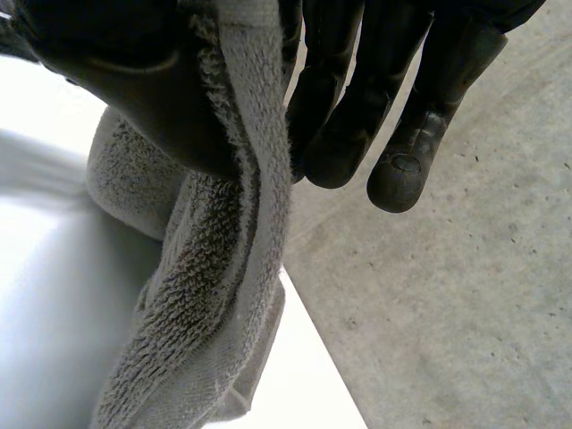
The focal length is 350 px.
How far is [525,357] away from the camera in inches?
21.41

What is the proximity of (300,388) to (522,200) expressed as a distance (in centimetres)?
47.7

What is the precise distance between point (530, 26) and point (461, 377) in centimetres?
59.6

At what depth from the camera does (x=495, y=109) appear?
59.3 centimetres

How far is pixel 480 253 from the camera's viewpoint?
0.587 metres

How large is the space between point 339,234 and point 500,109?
359 millimetres

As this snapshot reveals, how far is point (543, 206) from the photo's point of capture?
0.548 metres

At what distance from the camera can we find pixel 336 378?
670mm

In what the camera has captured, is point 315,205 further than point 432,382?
Yes

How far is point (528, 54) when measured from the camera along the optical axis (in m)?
0.575

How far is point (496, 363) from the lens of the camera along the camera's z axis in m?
0.562

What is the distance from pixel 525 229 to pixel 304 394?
450 millimetres

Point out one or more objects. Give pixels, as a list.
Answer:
- towel (205, 296)

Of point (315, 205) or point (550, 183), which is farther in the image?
point (315, 205)

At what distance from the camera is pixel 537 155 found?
55.8 centimetres

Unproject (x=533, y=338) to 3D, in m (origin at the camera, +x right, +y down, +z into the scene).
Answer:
(0.389, 0.197, 0.541)

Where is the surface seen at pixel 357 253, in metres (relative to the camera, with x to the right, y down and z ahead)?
(0.147, 0.082, 0.693)
